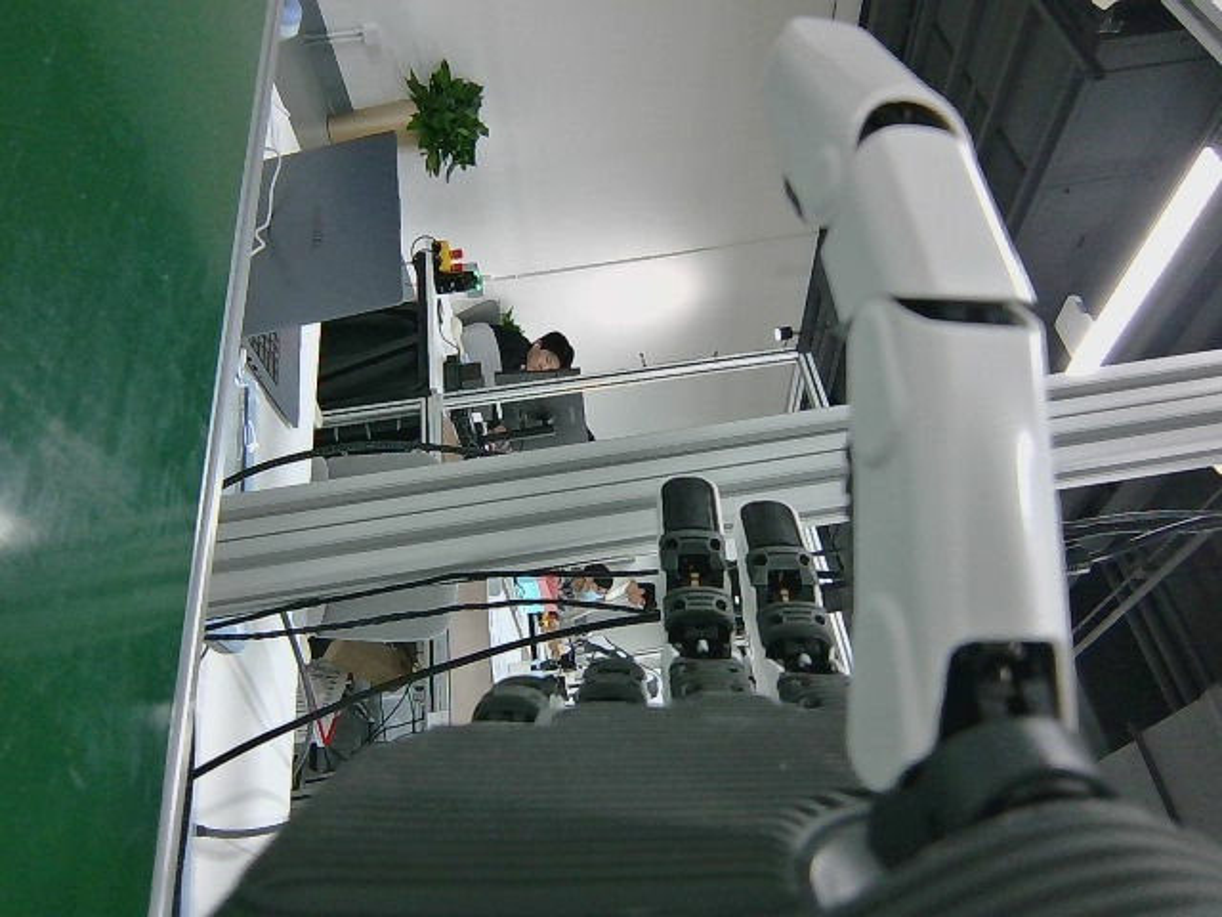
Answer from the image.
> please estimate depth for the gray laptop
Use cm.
117.9 cm
